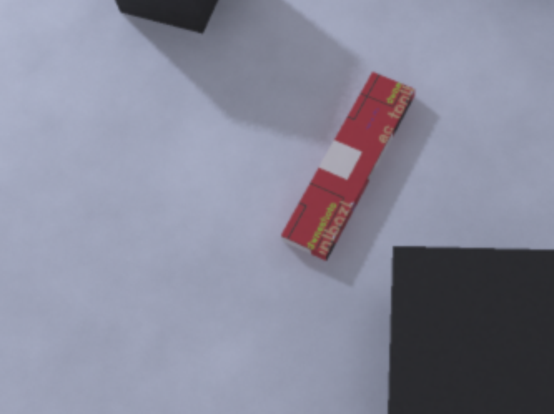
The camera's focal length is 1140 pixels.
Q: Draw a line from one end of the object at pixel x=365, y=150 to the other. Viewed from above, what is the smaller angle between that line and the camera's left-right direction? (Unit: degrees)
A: 62 degrees
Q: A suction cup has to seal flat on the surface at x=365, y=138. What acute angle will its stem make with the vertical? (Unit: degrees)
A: 0 degrees
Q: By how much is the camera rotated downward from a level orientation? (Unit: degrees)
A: 66 degrees
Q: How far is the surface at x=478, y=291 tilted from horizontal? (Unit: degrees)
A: 0 degrees
